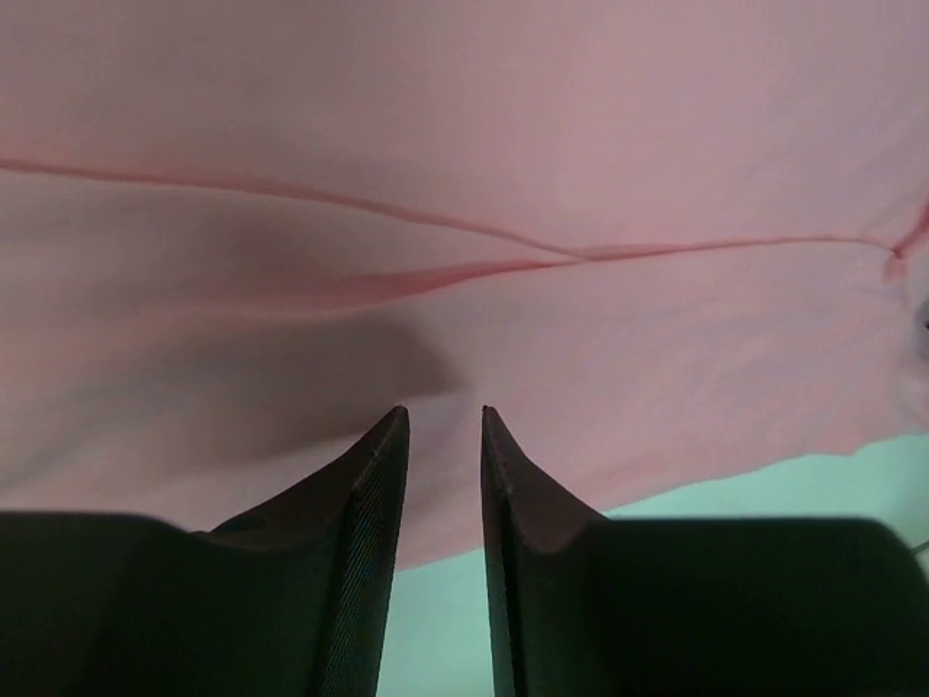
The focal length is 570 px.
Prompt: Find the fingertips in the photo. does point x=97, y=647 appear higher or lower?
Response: lower

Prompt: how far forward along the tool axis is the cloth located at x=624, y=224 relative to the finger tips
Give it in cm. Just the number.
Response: 5.2

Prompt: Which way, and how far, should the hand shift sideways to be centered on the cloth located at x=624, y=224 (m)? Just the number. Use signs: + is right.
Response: 0.052

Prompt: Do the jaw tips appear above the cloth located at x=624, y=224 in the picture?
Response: no

